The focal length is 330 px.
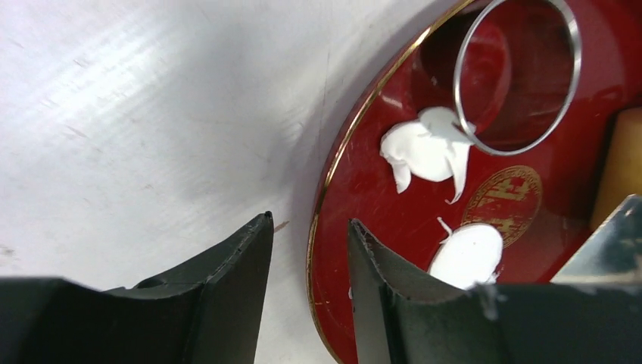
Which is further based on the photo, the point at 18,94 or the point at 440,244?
the point at 440,244

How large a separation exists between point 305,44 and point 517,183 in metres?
0.174

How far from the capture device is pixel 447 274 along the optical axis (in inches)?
9.29

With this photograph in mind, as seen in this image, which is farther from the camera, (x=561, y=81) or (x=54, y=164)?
(x=561, y=81)

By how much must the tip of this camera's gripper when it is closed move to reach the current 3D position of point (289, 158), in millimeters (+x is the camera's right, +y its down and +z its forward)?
(-10, -31, 21)

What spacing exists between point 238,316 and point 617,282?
0.232 meters

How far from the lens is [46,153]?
13.6 cm

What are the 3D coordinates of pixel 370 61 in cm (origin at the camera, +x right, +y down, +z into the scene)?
(2.6, -6.2, 16.3)

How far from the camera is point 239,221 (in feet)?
0.578

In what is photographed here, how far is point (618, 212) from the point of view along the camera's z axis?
19.1 cm

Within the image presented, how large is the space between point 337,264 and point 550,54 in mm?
164

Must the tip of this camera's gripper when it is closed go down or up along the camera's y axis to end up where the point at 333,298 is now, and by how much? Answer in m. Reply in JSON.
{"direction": "down", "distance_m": 0.056}

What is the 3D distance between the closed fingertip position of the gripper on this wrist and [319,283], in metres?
0.068

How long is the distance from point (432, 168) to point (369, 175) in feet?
0.126

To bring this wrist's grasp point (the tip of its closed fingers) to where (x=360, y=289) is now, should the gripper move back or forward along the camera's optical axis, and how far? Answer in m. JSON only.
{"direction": "back", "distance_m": 0.054}

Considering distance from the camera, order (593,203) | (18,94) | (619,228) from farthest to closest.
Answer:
1. (593,203)
2. (619,228)
3. (18,94)

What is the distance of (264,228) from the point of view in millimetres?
131

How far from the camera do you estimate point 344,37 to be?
0.155 metres

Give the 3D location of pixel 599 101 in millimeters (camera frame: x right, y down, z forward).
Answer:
(185, -56, 214)

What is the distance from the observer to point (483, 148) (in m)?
0.168

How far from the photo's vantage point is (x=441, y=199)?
0.208 m

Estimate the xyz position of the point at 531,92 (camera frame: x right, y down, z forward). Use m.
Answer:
(0.118, -0.052, 0.179)

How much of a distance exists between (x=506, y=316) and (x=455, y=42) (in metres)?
0.158

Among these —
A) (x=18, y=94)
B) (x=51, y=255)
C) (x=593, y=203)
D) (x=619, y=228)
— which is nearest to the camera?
(x=18, y=94)

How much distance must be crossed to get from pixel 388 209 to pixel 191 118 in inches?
4.73

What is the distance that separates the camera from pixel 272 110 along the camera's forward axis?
6.21 inches

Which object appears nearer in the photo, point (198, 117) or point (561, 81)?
point (198, 117)
